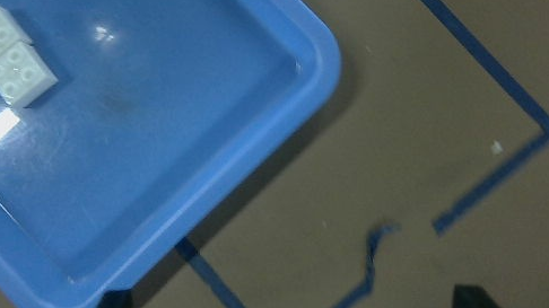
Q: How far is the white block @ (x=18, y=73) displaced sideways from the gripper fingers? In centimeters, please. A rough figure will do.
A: Left by 17 cm.
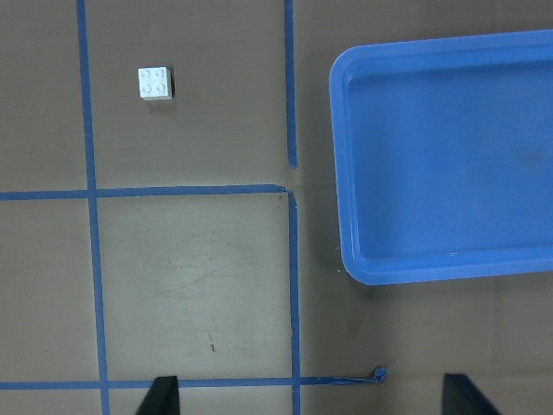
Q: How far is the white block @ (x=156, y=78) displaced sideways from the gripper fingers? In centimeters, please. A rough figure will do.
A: Left by 16 cm.
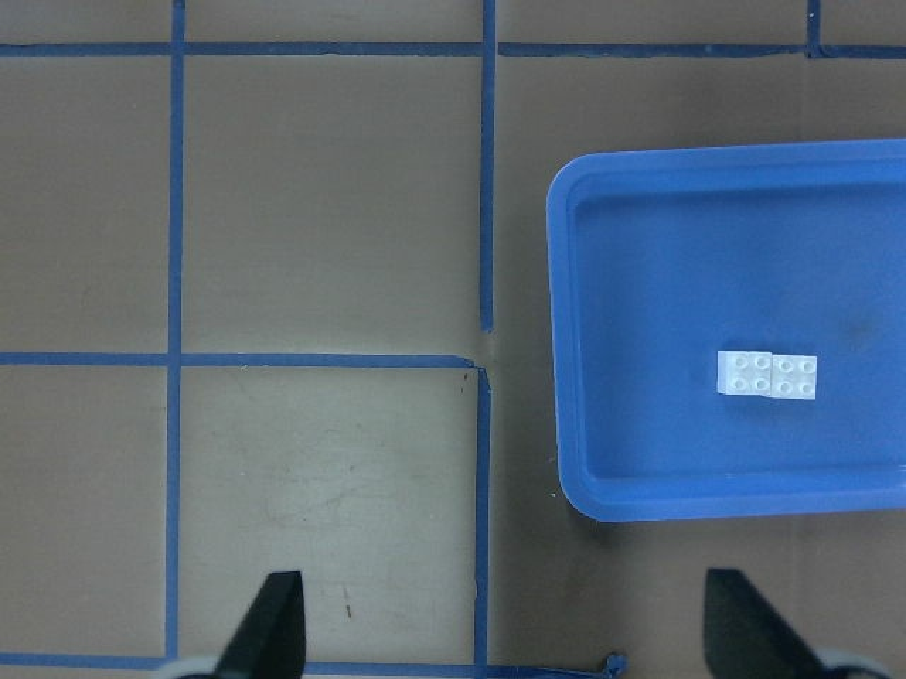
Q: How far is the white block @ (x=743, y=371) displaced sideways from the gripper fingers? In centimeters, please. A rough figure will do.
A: Right by 20 cm.
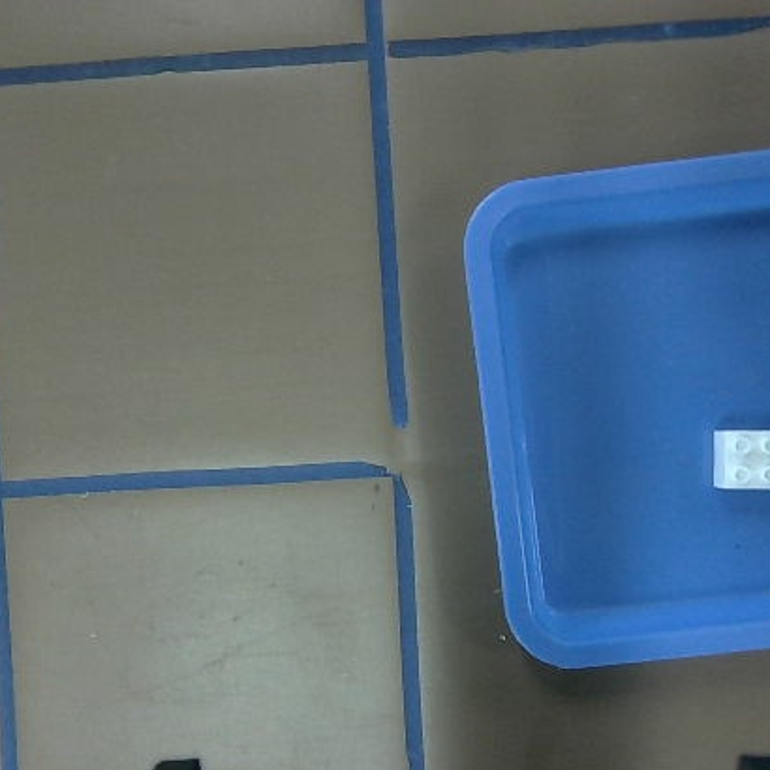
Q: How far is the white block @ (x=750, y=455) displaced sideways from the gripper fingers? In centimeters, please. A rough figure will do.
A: Right by 17 cm.
